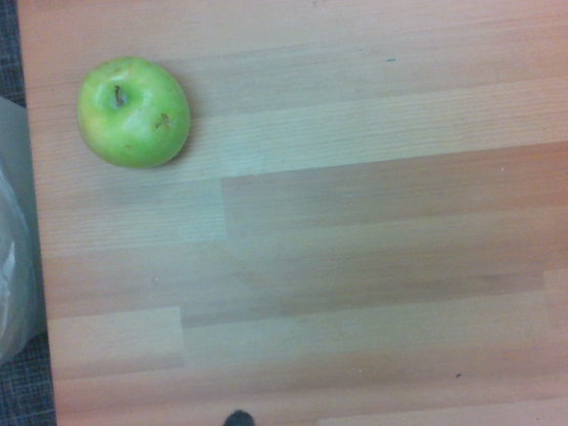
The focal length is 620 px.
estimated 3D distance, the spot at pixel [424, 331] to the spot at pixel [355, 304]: 5 cm
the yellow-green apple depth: 36 cm
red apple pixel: red apple not found
